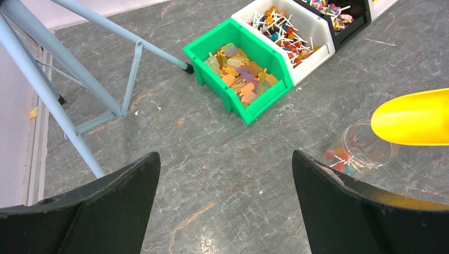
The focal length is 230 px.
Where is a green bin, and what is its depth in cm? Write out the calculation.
Position in the image: (228, 33)
Endpoints: (205, 34), (274, 103)
Apparent span = √((274 - 205)² + (103 - 34)²) = 98 px
True span ≈ 18.3 cm
Depth = focal length · true span / apparent span = 230 · 18.3 / 98 = 42.9 cm
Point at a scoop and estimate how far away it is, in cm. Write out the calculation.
Position in the image: (410, 118)
Endpoints: (409, 94), (409, 145)
Apparent span = 145 - 94 = 51 px
True span ≈ 5.9 cm
Depth = focal length · true span / apparent span = 230 · 5.9 / 51 = 26.6 cm
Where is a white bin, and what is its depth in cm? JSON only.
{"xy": [311, 25], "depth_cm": 44.9}
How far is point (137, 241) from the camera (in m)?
0.110
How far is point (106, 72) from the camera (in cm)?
51.6
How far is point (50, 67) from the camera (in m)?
0.529
